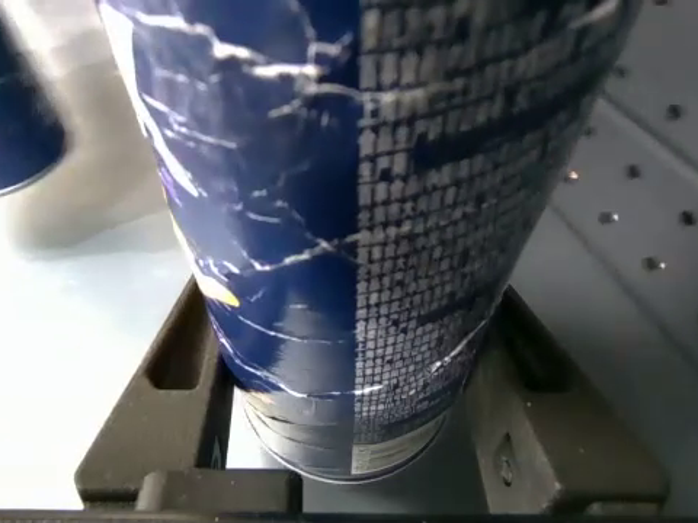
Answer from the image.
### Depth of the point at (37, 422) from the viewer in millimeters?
~173 millimeters

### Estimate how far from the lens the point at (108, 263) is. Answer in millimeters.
~217 millimeters

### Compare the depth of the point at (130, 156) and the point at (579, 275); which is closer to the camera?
the point at (579, 275)

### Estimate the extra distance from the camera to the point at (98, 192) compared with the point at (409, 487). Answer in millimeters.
~84 millimeters

